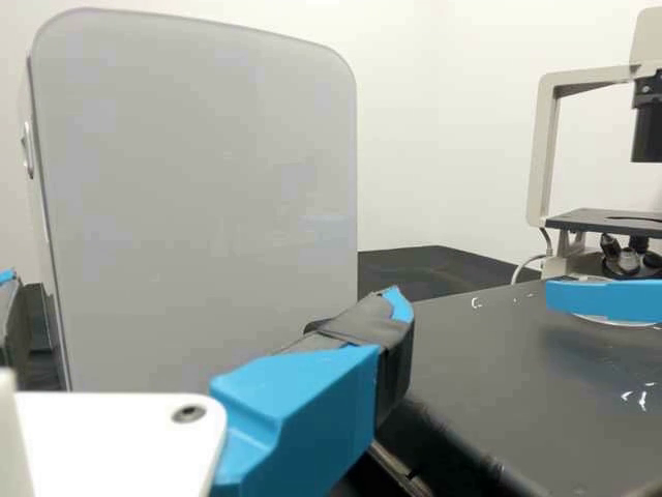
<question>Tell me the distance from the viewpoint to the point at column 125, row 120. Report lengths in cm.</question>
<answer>About 32.6 centimetres</answer>
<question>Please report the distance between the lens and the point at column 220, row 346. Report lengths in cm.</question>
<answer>About 39.2 centimetres</answer>
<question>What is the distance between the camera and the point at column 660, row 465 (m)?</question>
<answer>About 0.212 metres</answer>
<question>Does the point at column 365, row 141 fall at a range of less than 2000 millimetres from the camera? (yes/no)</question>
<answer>Yes</answer>
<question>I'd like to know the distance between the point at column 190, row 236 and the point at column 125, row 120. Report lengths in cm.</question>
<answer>About 9.4 centimetres</answer>
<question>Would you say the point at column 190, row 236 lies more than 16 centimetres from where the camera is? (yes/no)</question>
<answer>Yes</answer>
